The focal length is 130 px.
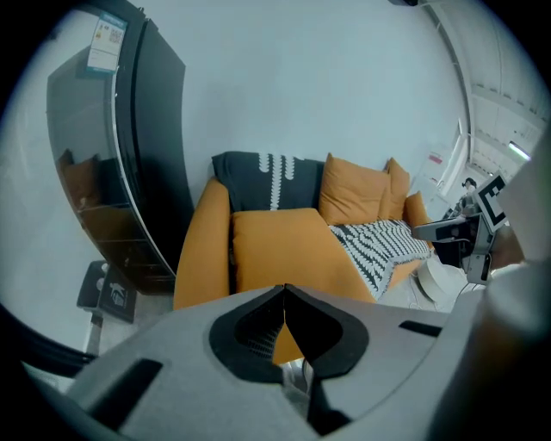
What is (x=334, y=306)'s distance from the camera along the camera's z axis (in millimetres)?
68

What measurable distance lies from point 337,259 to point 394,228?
2.744 feet

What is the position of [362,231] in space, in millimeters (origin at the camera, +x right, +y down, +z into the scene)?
(491, 61, 682)

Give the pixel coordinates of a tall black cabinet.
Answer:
[120,164]

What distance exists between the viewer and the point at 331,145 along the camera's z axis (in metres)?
0.679

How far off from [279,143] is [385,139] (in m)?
0.876

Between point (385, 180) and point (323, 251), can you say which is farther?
point (385, 180)

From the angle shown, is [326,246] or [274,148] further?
[274,148]

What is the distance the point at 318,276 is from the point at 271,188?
46.5 cm

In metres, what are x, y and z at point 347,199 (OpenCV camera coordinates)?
(0.370, -0.116, 0.649)

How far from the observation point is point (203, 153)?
0.514m

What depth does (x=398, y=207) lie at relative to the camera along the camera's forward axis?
3.054ft

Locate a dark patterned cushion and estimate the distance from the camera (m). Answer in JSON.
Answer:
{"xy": [267, 179], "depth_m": 0.606}

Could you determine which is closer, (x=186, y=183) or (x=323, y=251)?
(x=323, y=251)

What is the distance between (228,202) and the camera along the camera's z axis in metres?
0.513

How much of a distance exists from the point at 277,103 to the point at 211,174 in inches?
18.20

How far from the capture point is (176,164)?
427 millimetres

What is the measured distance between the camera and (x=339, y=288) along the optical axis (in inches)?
11.04

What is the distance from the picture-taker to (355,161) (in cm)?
79.6
